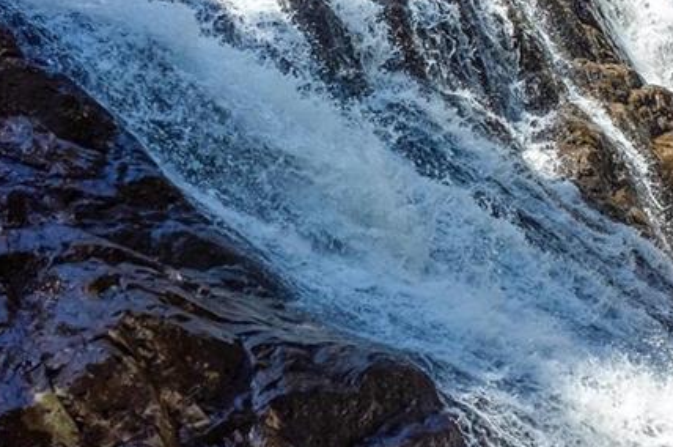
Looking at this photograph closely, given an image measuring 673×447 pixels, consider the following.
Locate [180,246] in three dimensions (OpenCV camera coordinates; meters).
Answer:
(-0.88, 0.12, 5.63)

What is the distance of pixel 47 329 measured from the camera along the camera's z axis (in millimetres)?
4677

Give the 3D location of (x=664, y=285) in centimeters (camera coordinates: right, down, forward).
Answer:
(293, 55, 831)

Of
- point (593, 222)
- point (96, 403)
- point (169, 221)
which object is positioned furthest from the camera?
point (593, 222)

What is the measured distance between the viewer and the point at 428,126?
28.8ft

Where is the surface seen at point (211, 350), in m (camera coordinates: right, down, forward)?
(-0.59, 0.60, 4.79)

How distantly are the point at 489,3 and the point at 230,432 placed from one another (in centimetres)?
788

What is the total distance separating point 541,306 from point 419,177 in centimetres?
159

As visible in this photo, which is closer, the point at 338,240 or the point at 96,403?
the point at 96,403

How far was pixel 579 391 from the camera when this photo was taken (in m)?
6.00

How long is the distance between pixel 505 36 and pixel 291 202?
190 inches

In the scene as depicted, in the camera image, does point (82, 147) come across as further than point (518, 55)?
No

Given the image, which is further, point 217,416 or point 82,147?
point 82,147

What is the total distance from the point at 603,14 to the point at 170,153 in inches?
364

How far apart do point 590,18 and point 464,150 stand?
534cm

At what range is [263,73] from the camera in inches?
326

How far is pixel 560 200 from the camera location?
8840 mm

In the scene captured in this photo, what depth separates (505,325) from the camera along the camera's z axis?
651 cm

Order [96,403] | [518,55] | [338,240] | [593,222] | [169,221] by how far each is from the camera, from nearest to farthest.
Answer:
1. [96,403]
2. [169,221]
3. [338,240]
4. [593,222]
5. [518,55]

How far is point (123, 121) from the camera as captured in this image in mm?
6744

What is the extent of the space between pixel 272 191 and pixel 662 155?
17.2 ft

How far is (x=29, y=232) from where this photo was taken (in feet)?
17.2

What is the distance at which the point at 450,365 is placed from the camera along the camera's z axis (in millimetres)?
5823
